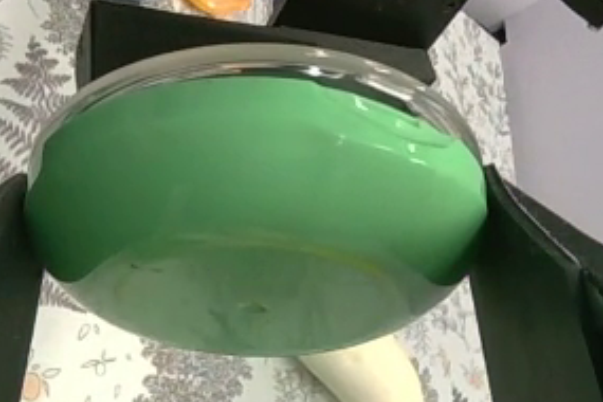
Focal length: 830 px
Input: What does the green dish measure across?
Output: 6.8 cm
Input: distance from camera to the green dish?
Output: 10.7 cm
